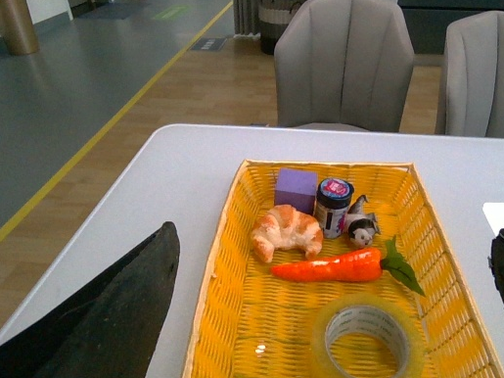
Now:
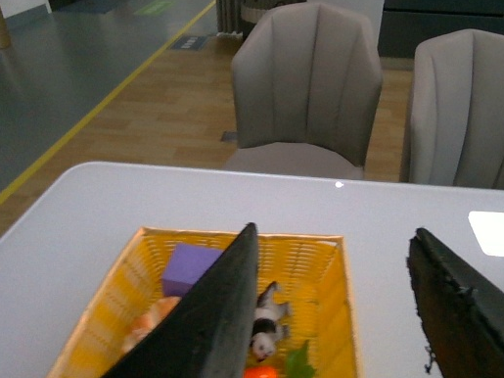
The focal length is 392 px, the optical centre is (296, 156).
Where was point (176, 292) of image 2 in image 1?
[287, 201]
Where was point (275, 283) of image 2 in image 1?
[364, 196]
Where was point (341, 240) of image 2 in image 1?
[411, 166]
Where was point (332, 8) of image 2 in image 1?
out of view
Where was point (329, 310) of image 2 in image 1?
[409, 216]
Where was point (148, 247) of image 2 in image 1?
[251, 176]
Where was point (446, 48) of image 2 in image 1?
[473, 27]
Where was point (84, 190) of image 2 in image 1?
[172, 146]
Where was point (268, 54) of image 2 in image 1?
[308, 39]
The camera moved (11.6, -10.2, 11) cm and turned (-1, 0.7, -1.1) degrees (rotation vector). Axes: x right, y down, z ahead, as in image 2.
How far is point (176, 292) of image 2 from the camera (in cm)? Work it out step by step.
Same point in image 1: (287, 201)
Lens distortion: small
Without the rotation = (287, 201) rotated by (1, -0.7, 1.1) degrees = (281, 194)
Parallax in x = 281 - 176 = 105 px
Pixels from centre = 281 - 296 = -15 px
Depth = (focal length * move right - pixels from centre * move ahead) / parallax = (392 * 11.6 - (-15) * 11) / 105 = (4547.2 - (-165)) / 105 = 4712.2 / 105 = 44.9 cm
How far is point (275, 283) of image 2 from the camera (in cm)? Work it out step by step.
Same point in image 1: (364, 196)
Lens distortion: small
Without the rotation = (364, 196) rotated by (1, -0.7, 1.1) degrees = (358, 190)
Parallax in y = 190 - 283 = -93 px
Pixels from centre = 190 - 156 = 34 px
Depth = (focal length * move down - pixels from centre * move ahead) / parallax = (392 * (-10.2) - 34 * 11) / (-93) = (-3998.4 - 374) / (-93) = -4372.4 / (-93) = 47.0 cm
